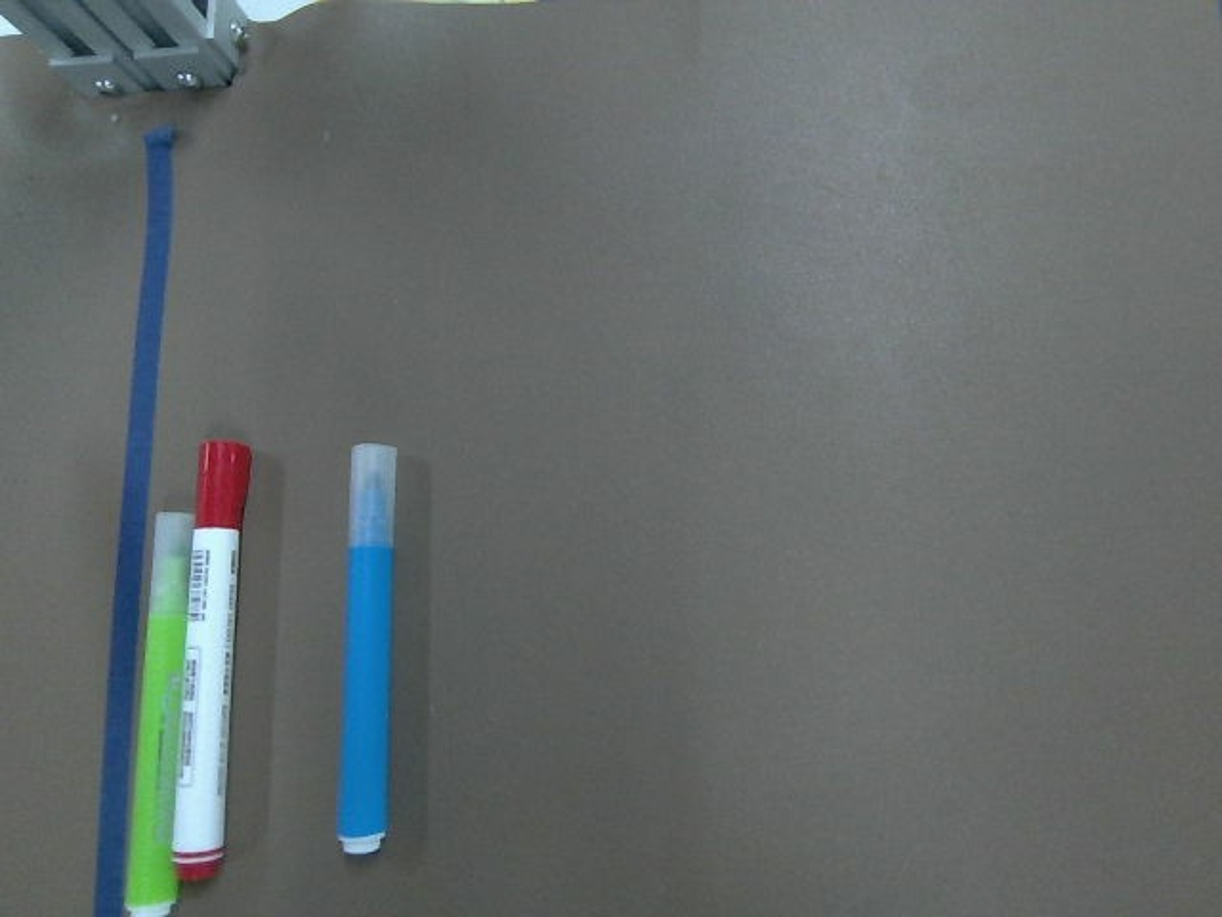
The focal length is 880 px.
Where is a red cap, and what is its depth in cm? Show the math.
Location: (222, 482)
Opposite edges: (220, 526), (226, 442)
Apparent size = sqrt((226 - 220)**2 + (526 - 442)**2) = 84 px
Actual size ~ 3.0 cm
Distance = focal length * actual size / apparent size = 880 * 3.0 / 84 = 31.4 cm
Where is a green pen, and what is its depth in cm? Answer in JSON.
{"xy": [149, 868], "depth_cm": 28.9}
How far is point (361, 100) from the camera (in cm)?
34.2
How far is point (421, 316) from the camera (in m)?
0.325
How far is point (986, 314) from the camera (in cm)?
30.5
